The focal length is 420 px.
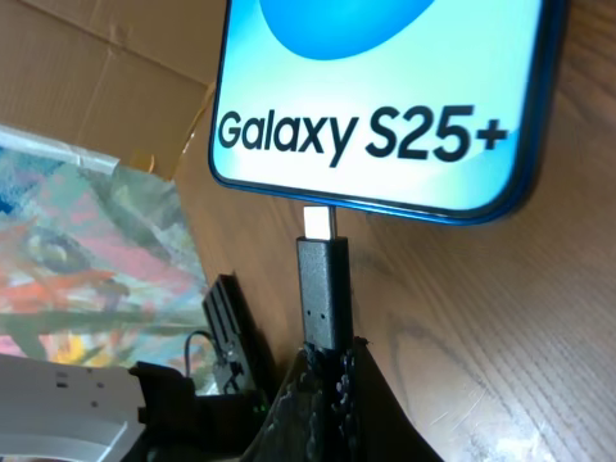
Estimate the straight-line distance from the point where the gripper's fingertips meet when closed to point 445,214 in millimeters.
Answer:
52

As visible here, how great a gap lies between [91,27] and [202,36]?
16.8cm

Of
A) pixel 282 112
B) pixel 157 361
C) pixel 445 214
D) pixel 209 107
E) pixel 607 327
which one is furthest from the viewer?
pixel 157 361

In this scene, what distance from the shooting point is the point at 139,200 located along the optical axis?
35.06 inches

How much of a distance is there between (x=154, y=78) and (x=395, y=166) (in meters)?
0.761

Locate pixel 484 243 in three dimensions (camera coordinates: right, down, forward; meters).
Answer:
(0.135, 0.009, 0.314)

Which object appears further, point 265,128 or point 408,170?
point 265,128

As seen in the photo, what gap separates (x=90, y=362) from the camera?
1.126 meters

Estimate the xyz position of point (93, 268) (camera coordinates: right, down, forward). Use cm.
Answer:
(-48.3, 8.5, 95.0)

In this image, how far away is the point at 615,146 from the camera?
0.850 feet

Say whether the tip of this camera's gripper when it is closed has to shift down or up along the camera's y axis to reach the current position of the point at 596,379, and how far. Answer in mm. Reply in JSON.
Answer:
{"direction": "down", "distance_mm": 54}

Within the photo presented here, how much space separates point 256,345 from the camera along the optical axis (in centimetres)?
50.4

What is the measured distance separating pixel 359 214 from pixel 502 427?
0.225 meters

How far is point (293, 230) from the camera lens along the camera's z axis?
1.660ft

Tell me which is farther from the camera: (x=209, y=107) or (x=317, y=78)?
(x=209, y=107)

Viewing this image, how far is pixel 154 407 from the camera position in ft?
1.133

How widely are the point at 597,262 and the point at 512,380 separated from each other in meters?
0.096

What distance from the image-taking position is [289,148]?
8.5 cm

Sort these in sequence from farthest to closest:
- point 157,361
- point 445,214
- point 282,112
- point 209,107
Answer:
point 157,361 > point 209,107 > point 282,112 > point 445,214

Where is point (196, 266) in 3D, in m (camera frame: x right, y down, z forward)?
(-0.281, 0.089, 1.069)

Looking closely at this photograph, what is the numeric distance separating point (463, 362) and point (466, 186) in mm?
284

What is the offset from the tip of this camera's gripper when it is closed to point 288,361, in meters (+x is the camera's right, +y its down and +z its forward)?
(-0.024, 0.110, 0.368)

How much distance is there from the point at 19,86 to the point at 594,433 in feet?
2.708

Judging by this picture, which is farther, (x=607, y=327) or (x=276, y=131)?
(x=607, y=327)

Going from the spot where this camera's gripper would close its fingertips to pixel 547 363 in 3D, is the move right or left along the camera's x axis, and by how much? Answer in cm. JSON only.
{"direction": "right", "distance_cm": 15.3}

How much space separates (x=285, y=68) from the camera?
8.6 centimetres

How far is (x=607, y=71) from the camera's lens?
0.271 m
